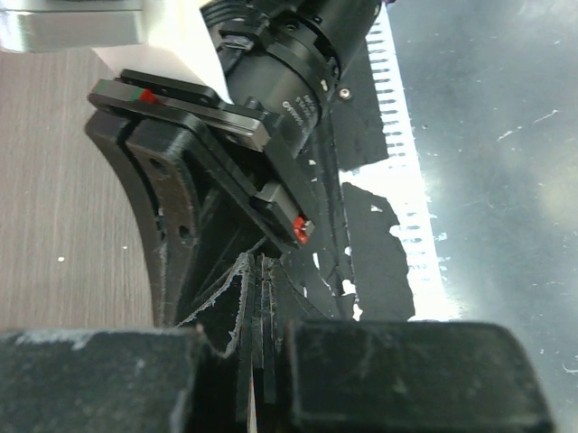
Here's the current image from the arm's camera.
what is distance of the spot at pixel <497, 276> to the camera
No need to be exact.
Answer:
~12in.
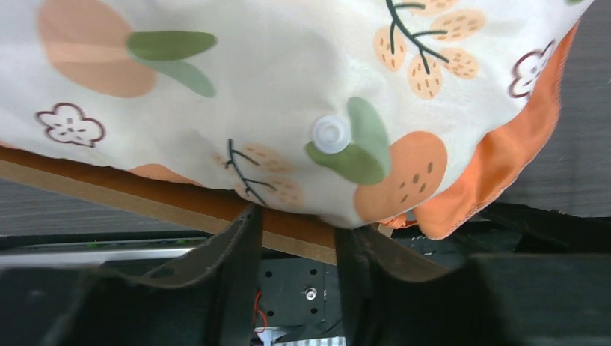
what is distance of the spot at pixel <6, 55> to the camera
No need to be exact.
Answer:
~4in.
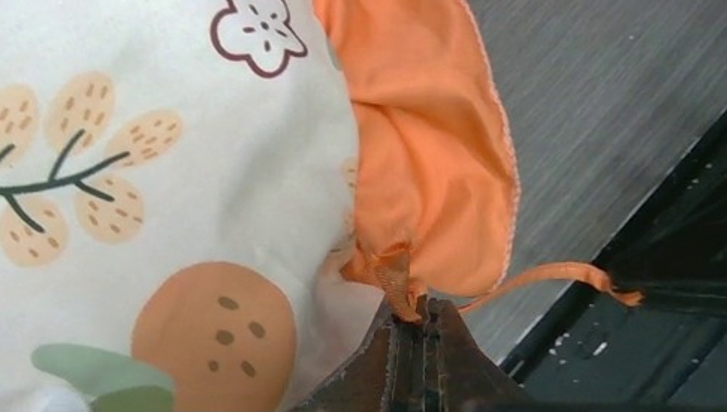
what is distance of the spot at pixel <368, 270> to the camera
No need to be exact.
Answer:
~7in.
